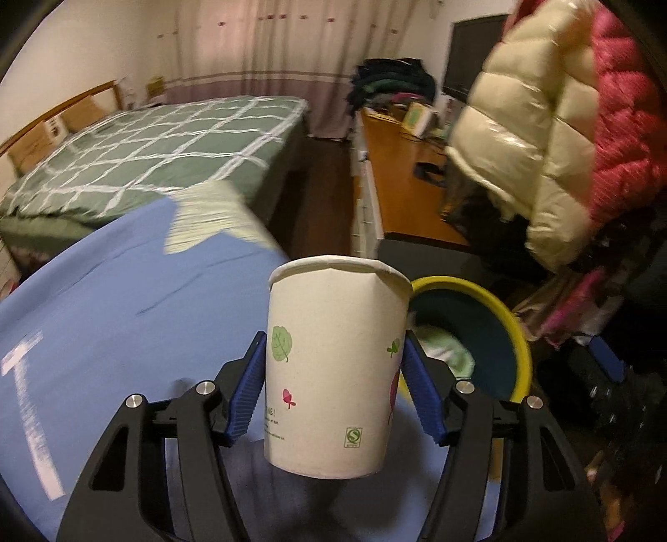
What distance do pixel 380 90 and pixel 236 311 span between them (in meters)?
2.256

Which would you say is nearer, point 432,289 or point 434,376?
point 434,376

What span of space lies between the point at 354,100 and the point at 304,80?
2.539 feet

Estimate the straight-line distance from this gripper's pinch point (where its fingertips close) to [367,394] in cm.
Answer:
4.9

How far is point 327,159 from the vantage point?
240.0 centimetres

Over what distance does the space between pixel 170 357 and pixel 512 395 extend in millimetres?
414

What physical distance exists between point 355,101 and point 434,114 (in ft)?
2.998

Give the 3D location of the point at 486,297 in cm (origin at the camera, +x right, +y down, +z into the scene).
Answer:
(25.1, 3.5, 35.9)

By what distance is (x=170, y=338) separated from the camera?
0.199m

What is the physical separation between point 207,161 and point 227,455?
0.949m

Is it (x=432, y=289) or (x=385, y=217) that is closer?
(x=432, y=289)

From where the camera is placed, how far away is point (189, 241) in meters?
0.276

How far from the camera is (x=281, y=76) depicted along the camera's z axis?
212.8cm

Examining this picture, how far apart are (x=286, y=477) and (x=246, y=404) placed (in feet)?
0.408

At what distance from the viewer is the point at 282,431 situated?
0.080 metres

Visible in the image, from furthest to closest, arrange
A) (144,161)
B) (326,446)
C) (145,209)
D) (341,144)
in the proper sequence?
(341,144) > (144,161) > (145,209) > (326,446)

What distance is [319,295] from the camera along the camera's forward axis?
0.092m

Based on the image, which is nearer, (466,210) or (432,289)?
(432,289)

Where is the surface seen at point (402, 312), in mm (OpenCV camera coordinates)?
(30, 15, 102)

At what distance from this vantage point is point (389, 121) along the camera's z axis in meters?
1.523

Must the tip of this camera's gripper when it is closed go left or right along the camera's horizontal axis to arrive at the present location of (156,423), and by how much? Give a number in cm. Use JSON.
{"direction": "left", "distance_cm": 5.4}

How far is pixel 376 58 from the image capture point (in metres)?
2.022

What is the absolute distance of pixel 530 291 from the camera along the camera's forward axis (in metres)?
0.449

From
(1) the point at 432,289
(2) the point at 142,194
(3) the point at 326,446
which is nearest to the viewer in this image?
(3) the point at 326,446

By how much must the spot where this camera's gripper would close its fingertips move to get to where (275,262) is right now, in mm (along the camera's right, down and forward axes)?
(-61, -49, 150)

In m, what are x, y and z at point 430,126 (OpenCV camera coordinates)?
(0.633, -0.941, 1.341)

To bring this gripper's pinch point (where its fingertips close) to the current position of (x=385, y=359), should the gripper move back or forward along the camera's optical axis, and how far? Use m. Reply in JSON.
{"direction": "back", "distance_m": 0.040}
